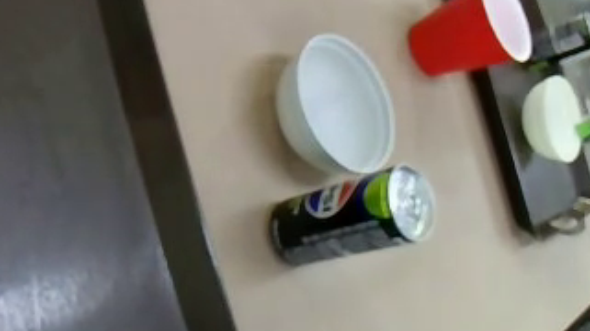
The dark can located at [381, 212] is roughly 5.1 cm across.
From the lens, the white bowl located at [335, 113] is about 57.0 cm away.
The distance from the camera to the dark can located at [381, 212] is 44.0 cm.
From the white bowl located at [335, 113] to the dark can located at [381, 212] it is 16.4 cm.
